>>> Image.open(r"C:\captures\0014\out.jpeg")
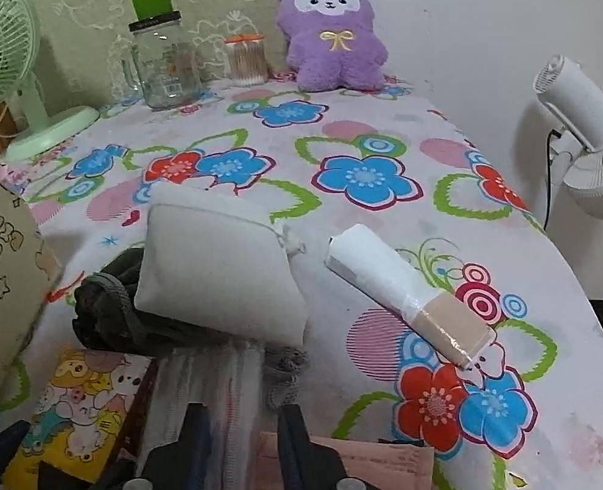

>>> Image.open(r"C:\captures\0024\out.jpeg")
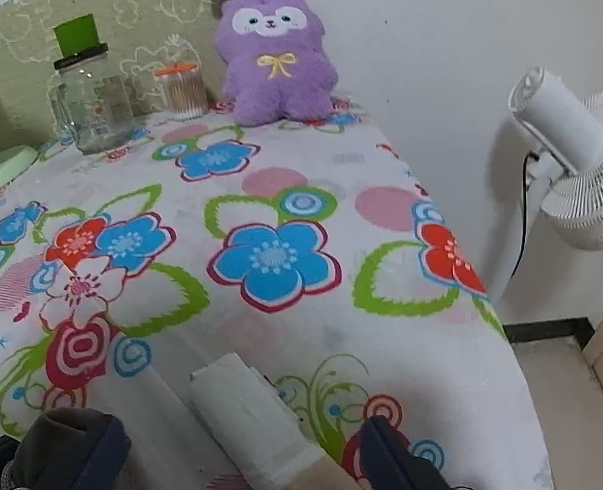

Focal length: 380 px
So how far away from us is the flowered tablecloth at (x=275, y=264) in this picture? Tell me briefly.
Around 9 inches.

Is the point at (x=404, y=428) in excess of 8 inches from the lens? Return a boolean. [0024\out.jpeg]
false

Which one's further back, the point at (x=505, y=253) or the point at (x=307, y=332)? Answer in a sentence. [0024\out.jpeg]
That would be the point at (x=505, y=253).

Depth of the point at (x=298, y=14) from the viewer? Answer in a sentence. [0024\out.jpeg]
It's 17 inches away.

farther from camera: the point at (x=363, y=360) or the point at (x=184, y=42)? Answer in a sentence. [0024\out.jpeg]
It's the point at (x=184, y=42).

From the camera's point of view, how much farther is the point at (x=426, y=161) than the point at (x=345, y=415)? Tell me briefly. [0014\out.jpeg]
About 7 inches.

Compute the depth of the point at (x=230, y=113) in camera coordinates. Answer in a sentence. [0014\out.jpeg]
Its depth is about 17 inches.

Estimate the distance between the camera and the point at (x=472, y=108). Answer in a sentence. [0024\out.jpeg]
I'd say 23 inches.

